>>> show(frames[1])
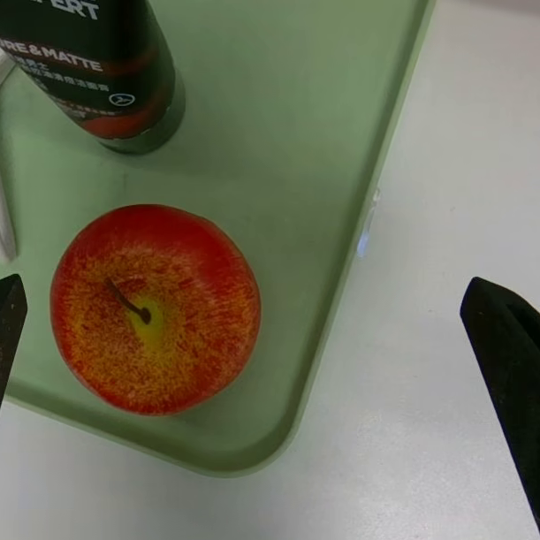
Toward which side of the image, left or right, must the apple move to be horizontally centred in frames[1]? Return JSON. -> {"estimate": "right"}
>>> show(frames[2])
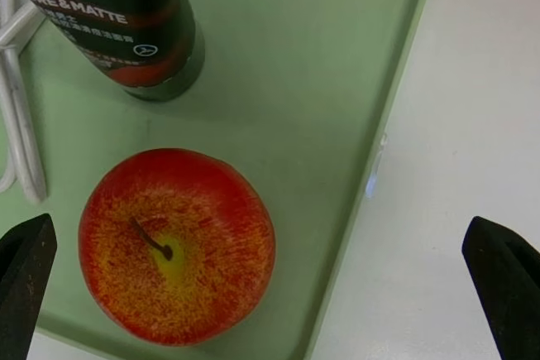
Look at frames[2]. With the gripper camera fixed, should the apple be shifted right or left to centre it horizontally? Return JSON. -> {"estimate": "right"}
